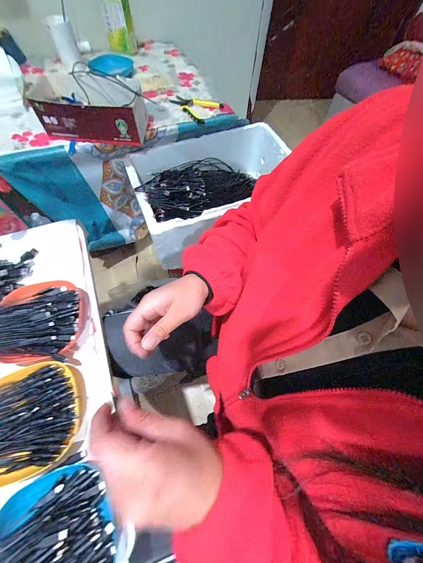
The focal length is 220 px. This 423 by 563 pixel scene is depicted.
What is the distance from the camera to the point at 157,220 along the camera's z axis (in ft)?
1.974

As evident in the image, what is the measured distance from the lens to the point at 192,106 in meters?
0.674

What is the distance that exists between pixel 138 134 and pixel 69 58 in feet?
1.592

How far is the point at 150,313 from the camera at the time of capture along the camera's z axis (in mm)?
279

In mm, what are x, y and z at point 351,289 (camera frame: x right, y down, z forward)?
(107, 6, 169)

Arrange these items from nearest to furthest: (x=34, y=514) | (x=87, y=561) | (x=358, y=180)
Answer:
(x=358, y=180) → (x=87, y=561) → (x=34, y=514)

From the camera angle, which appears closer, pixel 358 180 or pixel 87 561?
pixel 358 180

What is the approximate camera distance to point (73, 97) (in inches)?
23.45

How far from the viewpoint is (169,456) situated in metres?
0.163

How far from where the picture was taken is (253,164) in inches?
34.72

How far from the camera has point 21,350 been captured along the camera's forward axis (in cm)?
34.1

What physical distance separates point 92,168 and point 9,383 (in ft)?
1.984

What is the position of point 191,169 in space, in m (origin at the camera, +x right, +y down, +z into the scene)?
(-0.065, -0.356, 0.704)

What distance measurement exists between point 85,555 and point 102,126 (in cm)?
77.6

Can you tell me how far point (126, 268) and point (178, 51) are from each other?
2.911 feet

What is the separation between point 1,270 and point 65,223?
0.155 m

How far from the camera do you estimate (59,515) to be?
10.41 inches

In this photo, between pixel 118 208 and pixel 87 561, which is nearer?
pixel 87 561

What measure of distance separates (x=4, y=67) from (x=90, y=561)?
112.7cm

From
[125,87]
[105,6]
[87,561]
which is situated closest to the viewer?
[87,561]

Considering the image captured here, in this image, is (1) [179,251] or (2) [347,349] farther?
(1) [179,251]

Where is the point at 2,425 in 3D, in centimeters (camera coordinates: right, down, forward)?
(-28.5, 19.6, 30.1)

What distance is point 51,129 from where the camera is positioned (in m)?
0.569
